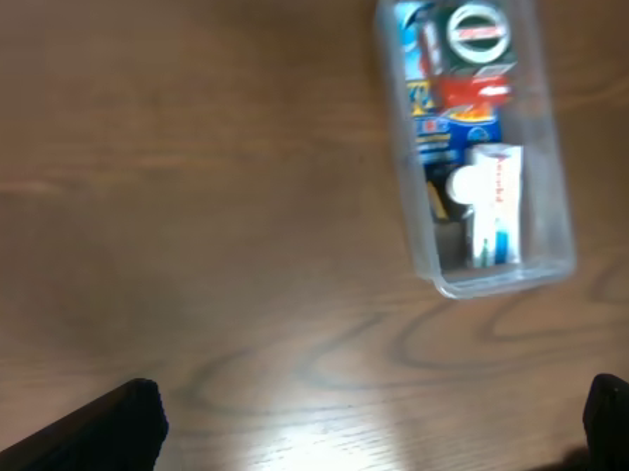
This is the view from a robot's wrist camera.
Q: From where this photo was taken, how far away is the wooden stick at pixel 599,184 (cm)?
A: Wooden stick not found.
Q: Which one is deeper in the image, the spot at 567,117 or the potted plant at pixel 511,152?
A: Potted plant not visible.
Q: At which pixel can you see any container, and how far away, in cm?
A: 560,196, 39.2 cm
